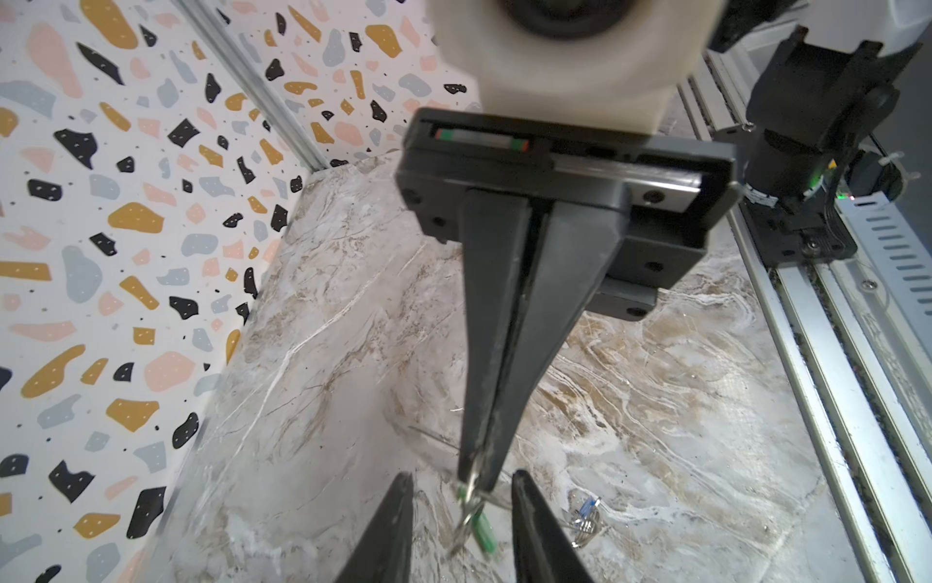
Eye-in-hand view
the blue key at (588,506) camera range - 293 mm
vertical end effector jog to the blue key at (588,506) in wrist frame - down 193 mm
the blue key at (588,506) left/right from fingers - right 118 mm
